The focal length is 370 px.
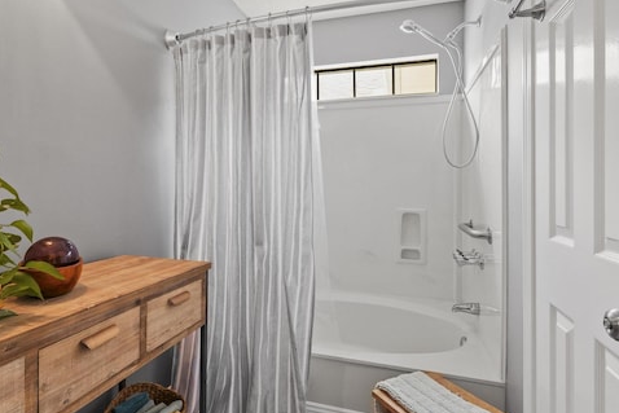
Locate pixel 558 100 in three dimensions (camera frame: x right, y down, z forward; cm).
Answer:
(69, -30, 106)

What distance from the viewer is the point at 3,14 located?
3.44 feet

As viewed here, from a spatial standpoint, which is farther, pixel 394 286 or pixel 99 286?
pixel 394 286

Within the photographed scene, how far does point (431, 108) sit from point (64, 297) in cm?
247

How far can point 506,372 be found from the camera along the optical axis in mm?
1660

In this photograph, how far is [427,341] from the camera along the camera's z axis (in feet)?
8.12

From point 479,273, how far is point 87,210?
1.95 metres

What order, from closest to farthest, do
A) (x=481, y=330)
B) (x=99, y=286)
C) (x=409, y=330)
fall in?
(x=99, y=286)
(x=481, y=330)
(x=409, y=330)

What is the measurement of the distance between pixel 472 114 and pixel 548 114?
1.29 m

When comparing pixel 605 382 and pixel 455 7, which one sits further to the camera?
pixel 455 7

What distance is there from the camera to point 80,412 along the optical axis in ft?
4.54

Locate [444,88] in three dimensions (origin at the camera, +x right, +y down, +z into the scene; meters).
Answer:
(1.02, -0.91, 2.83)

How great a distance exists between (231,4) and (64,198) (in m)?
1.82

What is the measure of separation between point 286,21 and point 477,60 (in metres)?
1.21

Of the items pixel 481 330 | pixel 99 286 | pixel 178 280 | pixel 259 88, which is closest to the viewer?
pixel 99 286

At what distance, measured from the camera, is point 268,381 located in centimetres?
169

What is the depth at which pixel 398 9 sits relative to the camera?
2.81 m

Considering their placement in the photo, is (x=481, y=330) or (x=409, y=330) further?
(x=409, y=330)

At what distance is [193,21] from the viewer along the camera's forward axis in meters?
2.02

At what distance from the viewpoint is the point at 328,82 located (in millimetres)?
3161

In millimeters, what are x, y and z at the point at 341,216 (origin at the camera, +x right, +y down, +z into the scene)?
(235, 70, 2871)

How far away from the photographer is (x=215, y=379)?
1767mm

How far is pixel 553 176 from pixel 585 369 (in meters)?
0.50
